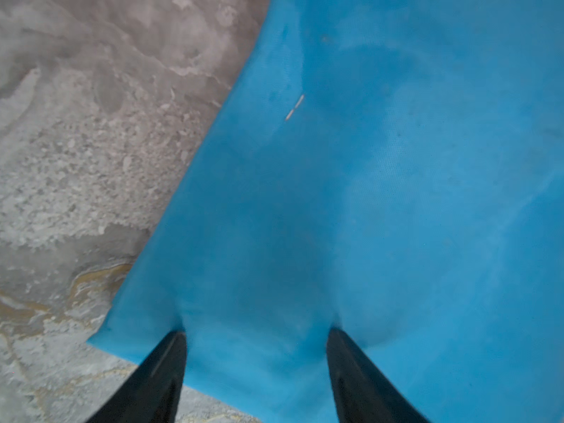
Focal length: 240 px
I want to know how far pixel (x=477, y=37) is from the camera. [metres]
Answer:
The camera is 0.080 m from pixel (x=477, y=37).
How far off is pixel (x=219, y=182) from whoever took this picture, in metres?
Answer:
About 0.089 m from the camera.
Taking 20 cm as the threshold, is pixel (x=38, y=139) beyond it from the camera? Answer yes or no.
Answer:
No.
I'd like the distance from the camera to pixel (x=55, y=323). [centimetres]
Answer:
Around 10.1 cm.
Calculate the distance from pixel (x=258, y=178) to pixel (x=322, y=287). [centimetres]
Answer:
They're about 5.2 cm apart.
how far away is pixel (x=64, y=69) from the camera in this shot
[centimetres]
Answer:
Around 7.7 cm.
